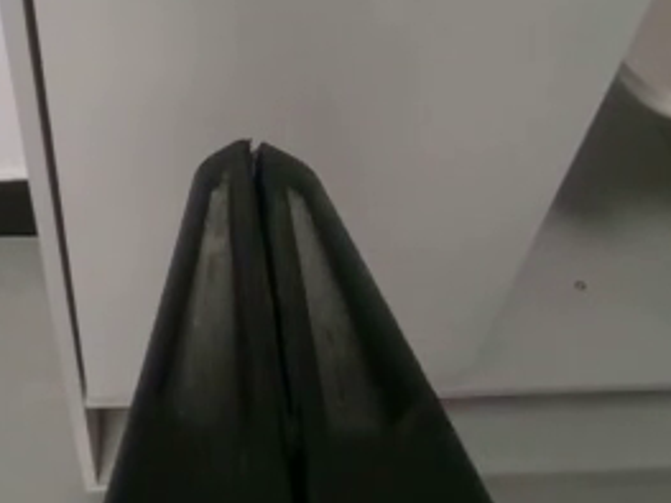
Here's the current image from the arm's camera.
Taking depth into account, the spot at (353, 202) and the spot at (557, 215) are 31.8 cm apart.
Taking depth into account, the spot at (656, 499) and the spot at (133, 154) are 53.0 cm apart.
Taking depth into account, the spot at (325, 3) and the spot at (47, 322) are 48.0 cm apart.
